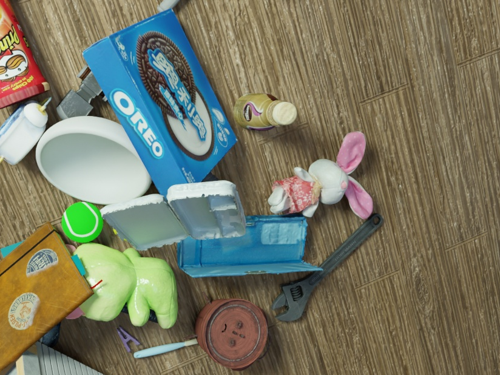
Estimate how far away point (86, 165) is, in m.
0.81
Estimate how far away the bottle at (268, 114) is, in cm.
86.6
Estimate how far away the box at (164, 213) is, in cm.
81.3
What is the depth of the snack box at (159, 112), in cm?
82.4
